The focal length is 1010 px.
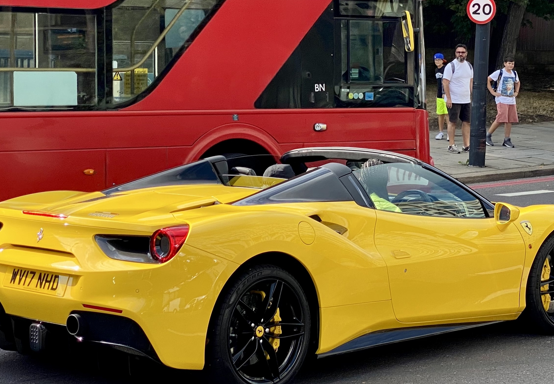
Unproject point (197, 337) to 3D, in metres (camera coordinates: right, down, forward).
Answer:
(-0.38, 0.69, 4.80)

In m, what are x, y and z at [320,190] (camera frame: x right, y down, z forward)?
(0.24, -0.01, 5.57)

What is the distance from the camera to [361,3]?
10494 mm

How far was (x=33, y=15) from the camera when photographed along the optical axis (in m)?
8.58

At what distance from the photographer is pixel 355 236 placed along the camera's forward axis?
549cm

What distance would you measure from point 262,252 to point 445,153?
14.5 meters

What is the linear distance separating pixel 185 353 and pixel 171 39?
16.5ft

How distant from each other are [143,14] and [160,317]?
4.95 metres

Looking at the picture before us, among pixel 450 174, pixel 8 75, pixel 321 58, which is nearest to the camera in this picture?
pixel 8 75

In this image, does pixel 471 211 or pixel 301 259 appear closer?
pixel 301 259

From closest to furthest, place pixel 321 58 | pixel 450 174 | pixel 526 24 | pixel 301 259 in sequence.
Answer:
1. pixel 301 259
2. pixel 321 58
3. pixel 450 174
4. pixel 526 24

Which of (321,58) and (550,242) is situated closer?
(550,242)

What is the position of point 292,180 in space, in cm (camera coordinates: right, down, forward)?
(9, -7, 562)

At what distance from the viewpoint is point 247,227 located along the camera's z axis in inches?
196

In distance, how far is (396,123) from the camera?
10708mm

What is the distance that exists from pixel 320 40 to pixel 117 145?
8.15 ft

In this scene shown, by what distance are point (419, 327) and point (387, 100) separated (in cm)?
517

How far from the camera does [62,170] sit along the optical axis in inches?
346

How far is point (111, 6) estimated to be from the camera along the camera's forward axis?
892 centimetres

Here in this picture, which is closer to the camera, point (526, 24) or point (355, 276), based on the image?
point (355, 276)

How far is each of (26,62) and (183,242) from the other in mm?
4399

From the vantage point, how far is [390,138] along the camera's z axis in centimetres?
1065

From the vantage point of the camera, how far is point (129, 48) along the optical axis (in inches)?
357
